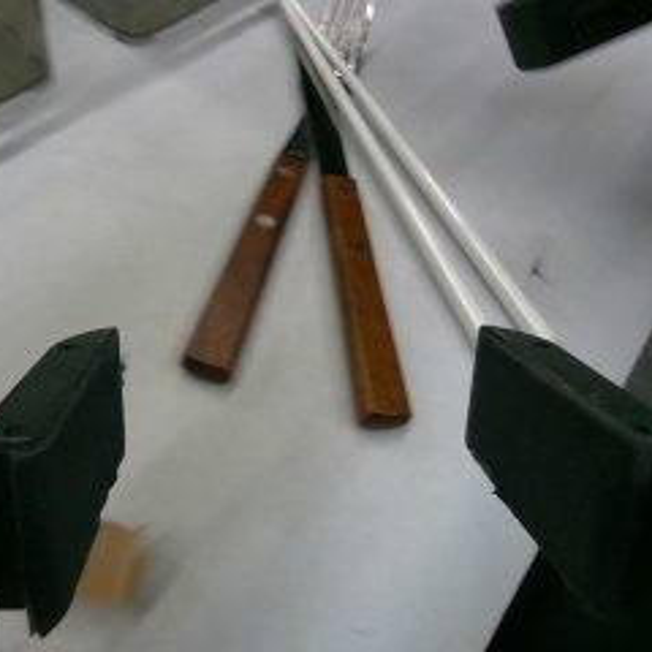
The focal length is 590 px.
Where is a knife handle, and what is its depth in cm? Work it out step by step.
Position in the image: (378, 378)
Edge pixels: (339, 303), (382, 297)
Apparent span = sqrt((382 - 339)**2 + (303 - 297)**2) = 43 px
Actual span ~ 1.4 cm
Distance from the camera = focal length * actual span / apparent span = 590 * 1.4 / 43 = 19.2 cm
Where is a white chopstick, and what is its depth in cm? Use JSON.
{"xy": [321, 58], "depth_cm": 26.4}
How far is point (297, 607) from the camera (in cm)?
15.1
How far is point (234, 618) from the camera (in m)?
0.148
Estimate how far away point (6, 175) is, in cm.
21.5
